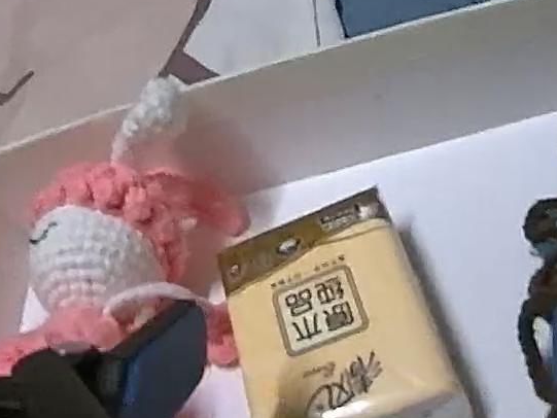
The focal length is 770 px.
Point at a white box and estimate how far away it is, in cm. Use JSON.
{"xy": [447, 112], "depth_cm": 25.9}
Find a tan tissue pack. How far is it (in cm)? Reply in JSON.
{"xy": [349, 378], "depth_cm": 18.7}
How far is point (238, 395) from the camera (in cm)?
21.8
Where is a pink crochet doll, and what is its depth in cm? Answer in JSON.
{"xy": [109, 234], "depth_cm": 21.7}
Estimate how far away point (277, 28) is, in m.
0.318
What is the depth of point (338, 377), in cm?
18.8
